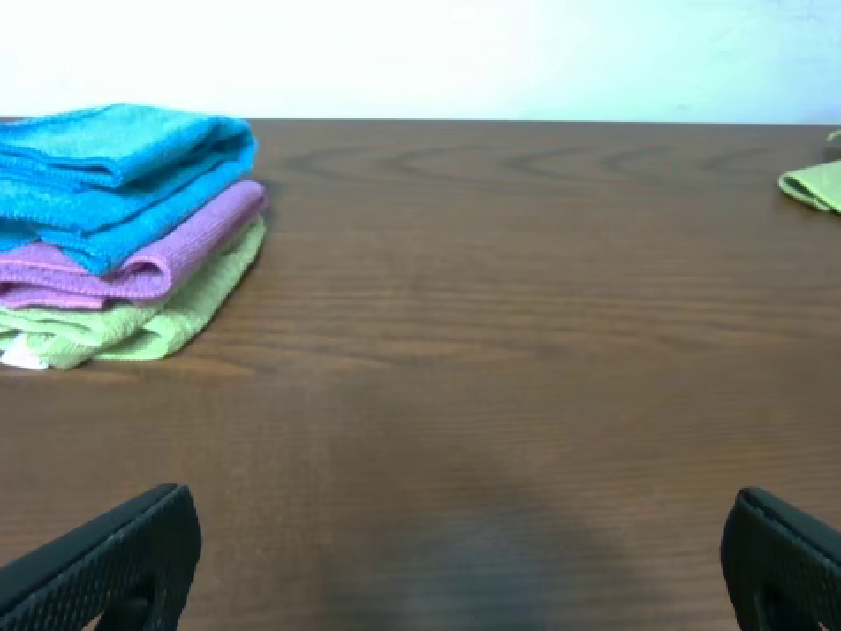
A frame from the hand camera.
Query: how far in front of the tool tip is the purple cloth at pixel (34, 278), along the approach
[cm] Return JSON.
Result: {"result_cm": 18.8}
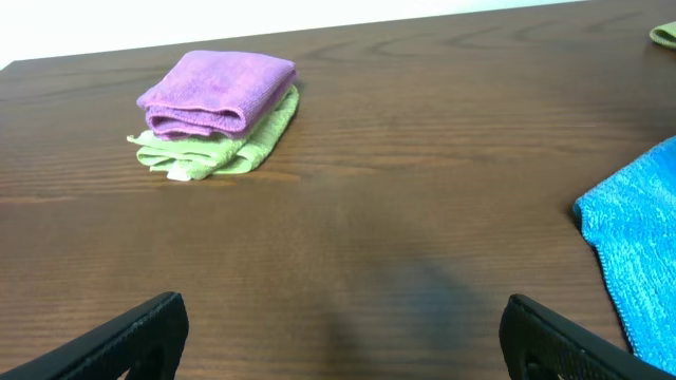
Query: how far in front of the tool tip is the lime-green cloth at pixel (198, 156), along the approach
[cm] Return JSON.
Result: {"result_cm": 22.2}
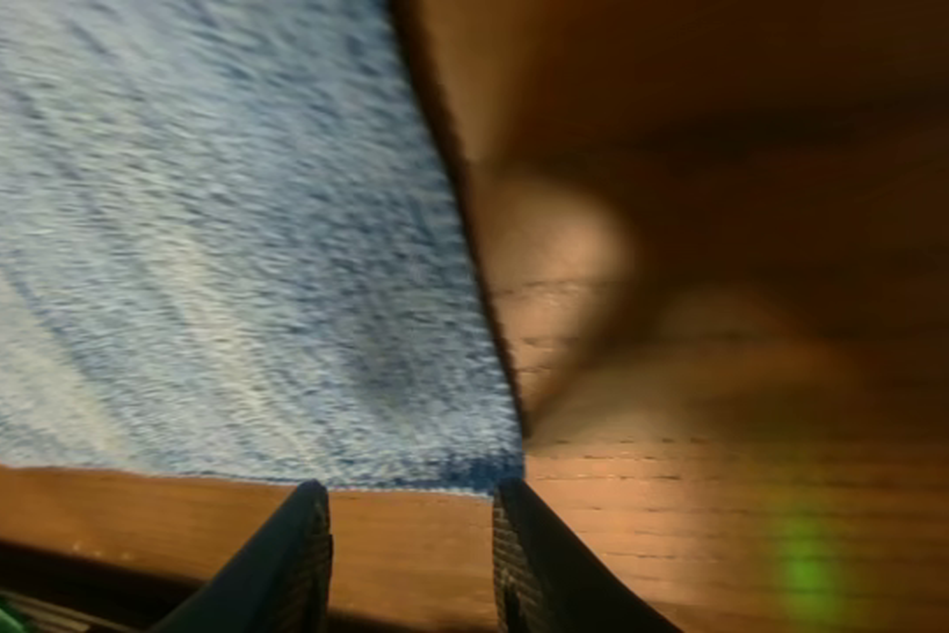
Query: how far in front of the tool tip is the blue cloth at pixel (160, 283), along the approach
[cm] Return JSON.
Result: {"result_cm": 2.7}
